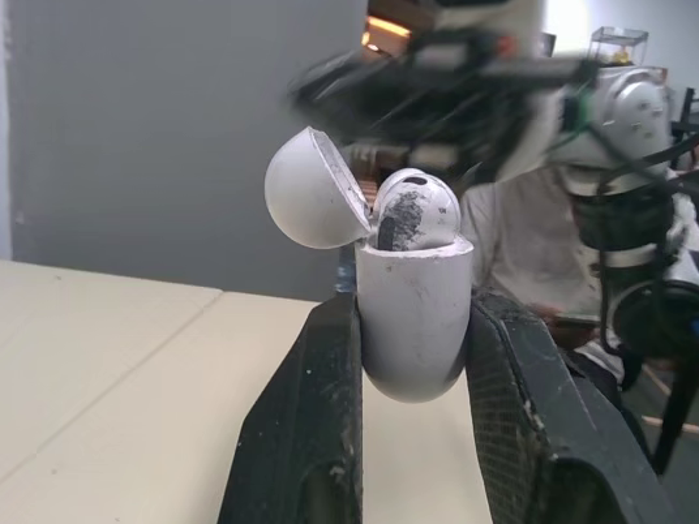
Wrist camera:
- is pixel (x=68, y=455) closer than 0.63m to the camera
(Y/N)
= Y
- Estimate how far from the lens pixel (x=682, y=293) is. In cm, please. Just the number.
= 31.4
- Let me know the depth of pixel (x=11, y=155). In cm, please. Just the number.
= 81.1
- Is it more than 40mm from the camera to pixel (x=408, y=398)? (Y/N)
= Y
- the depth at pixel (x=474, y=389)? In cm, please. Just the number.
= 8.4
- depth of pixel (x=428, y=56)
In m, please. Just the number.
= 0.190
